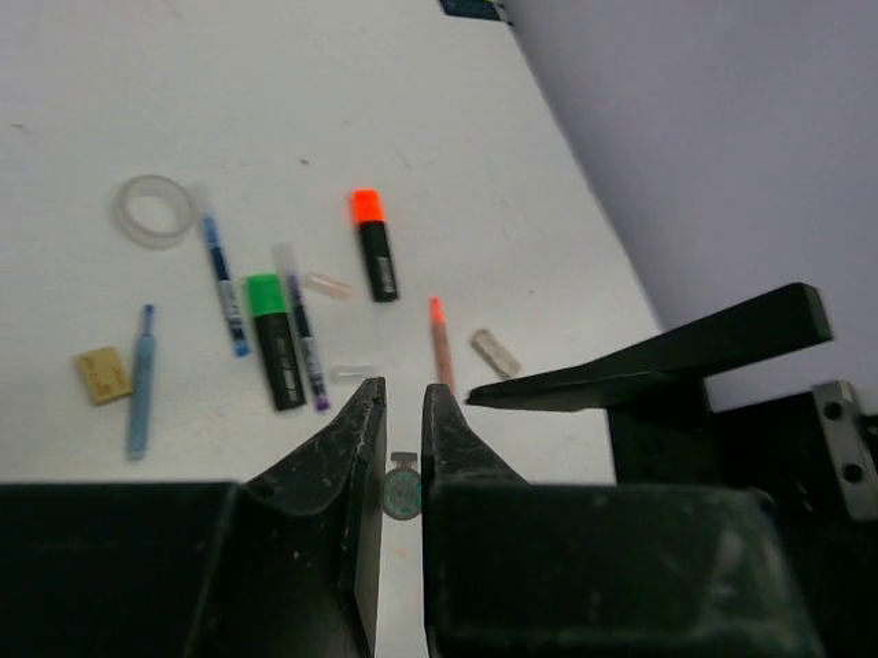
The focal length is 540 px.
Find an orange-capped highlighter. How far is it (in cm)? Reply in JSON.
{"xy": [375, 243], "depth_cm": 48.0}
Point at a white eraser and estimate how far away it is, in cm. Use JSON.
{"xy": [495, 350], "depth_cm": 52.0}
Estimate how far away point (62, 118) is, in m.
0.384
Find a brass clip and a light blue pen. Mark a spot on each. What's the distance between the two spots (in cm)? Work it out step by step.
Brass clip: pixel (104, 374), depth ~ 33.9 cm
Light blue pen: pixel (139, 381), depth ~ 35.2 cm
Difference across the image ~ 1.6 cm
Depth difference = 35.2 - 33.9 = 1.3 cm
Distance = sqrt(difference across the image**2 + depth difference**2) = sqrt(1.6**2 + 1.3**2) = 2.1 cm
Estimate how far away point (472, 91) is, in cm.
64.3
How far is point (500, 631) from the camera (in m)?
0.030
